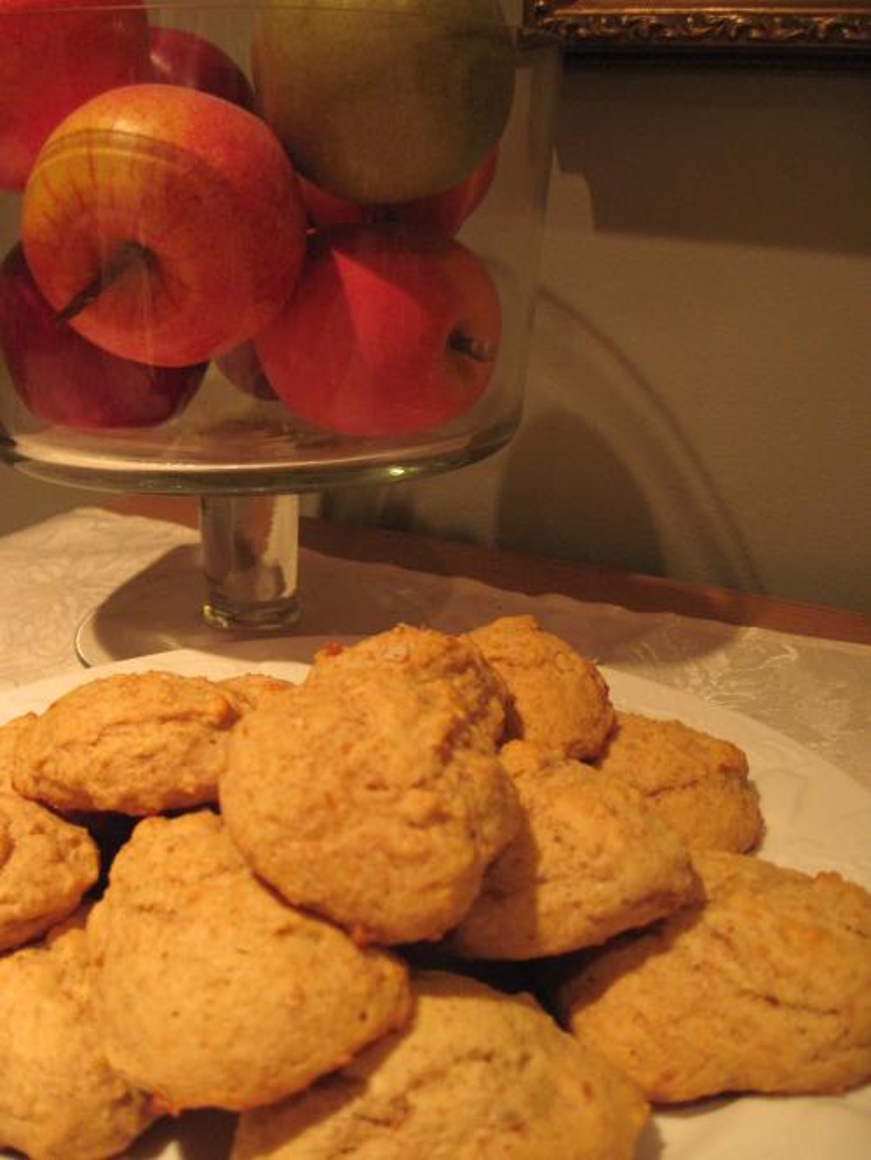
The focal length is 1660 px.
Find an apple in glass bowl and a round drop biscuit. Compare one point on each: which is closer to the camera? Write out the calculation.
Apple in glass bowl: at (164, 223), depth ≈ 43.5 cm
Round drop biscuit: at (227, 974), depth ≈ 32.6 cm
Depths: 32.6 < 43.5
Closer: round drop biscuit
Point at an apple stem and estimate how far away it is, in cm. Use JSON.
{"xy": [105, 277], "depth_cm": 44.6}
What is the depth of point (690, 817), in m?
0.399
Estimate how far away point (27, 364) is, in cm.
48.6
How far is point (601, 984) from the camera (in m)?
0.354
